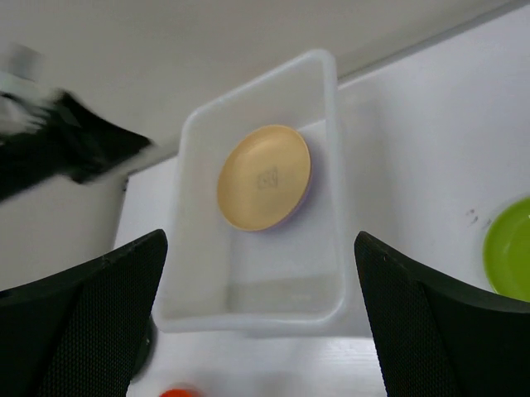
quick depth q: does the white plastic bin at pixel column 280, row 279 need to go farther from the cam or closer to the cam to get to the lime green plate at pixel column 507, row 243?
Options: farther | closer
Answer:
closer
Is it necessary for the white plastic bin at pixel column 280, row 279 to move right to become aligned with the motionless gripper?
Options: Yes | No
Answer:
No
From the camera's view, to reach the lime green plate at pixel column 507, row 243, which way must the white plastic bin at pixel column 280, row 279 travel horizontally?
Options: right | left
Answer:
right
